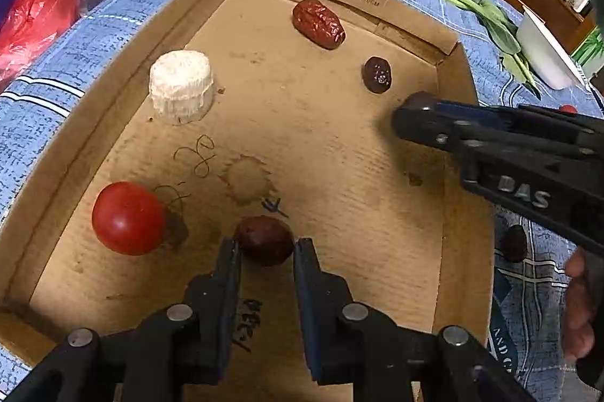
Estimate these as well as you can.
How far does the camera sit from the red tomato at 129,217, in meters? 0.116 m
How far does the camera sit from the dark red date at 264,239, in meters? 0.124 m
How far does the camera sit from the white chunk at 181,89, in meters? 0.150 m
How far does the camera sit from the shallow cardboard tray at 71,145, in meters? 0.125 m
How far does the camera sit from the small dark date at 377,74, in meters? 0.209 m
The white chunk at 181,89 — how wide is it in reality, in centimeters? 3.3 cm
